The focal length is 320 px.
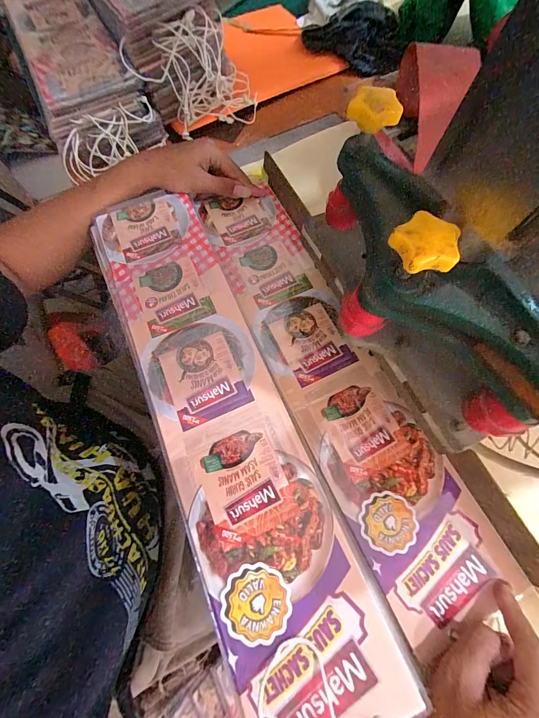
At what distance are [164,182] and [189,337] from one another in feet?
0.770

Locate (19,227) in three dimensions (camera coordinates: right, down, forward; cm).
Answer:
(-34.1, -18.0, 40.6)

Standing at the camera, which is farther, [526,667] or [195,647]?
[195,647]

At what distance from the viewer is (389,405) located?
1.209 feet

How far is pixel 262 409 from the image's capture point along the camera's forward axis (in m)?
0.332

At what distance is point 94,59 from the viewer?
1.424ft

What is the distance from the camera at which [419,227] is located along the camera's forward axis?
174 millimetres

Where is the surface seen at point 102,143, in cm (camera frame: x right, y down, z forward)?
(-25.2, -32.6, 44.1)

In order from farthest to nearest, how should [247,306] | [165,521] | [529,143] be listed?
[165,521] → [247,306] → [529,143]

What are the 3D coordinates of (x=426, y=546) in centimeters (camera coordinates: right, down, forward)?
(14.8, 17.5, 32.9)

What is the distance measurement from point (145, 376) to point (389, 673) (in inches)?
12.55

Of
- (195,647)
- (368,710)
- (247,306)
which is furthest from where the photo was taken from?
(195,647)

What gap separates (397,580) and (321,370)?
20.5 cm

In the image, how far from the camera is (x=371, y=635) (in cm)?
27.4

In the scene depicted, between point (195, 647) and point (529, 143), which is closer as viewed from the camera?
point (529, 143)

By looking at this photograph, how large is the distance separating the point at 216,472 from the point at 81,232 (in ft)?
1.202

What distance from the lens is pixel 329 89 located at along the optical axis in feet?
1.753

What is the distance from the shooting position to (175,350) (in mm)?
352

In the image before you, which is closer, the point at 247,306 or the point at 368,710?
the point at 368,710

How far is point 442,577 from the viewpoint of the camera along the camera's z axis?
1.056 ft

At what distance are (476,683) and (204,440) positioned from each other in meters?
0.273

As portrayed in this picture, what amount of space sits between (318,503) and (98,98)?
57.9cm

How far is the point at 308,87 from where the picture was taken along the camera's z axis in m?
0.534
